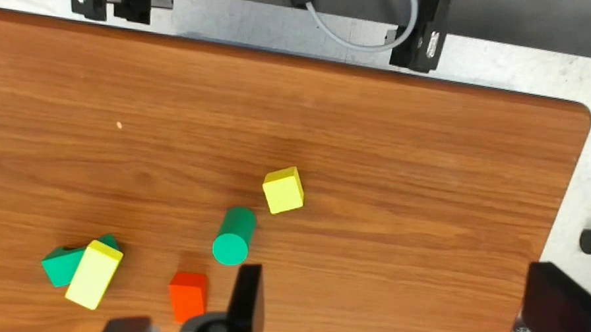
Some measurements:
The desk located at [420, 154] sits 427 mm from the camera.
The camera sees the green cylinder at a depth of 394 mm.
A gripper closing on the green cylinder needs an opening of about 27 mm.
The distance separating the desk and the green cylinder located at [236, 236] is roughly 176 mm.
